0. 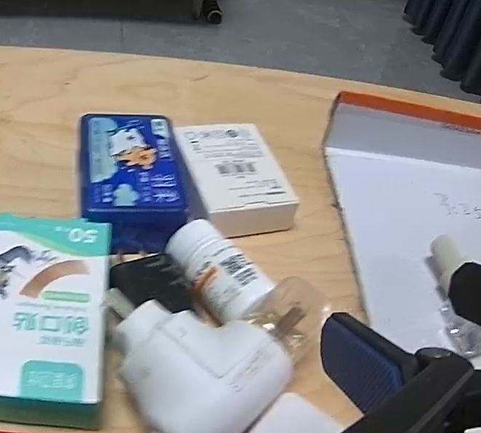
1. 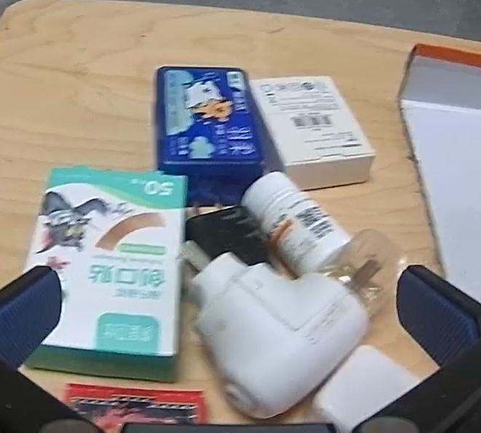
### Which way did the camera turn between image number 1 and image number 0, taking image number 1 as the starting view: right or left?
right

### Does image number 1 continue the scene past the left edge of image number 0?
yes

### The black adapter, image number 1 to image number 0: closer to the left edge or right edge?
left edge

